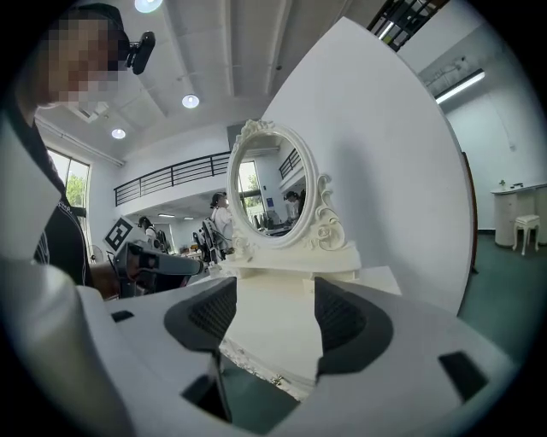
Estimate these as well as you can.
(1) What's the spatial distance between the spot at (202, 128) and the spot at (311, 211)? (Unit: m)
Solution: 5.489 m
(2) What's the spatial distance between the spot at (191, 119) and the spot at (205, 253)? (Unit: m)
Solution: 4.638 m
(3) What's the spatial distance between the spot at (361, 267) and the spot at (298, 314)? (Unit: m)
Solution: 0.229 m
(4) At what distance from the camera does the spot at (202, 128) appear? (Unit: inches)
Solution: 153.7 in
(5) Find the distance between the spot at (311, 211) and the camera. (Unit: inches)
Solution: 20.3 in
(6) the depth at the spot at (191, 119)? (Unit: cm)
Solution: 352.2 cm
